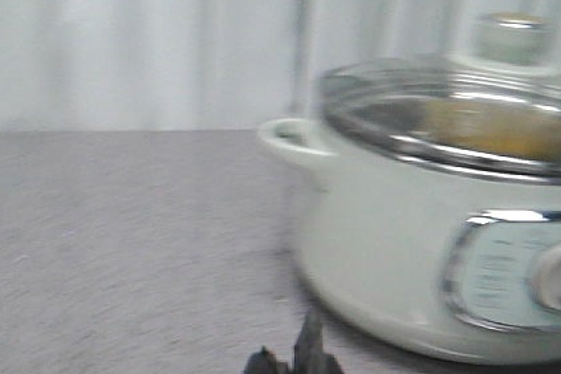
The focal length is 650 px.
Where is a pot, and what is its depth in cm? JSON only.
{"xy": [482, 220], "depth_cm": 34.3}
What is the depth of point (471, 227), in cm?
34.5
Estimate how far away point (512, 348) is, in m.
0.38
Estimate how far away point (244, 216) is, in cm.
59.7
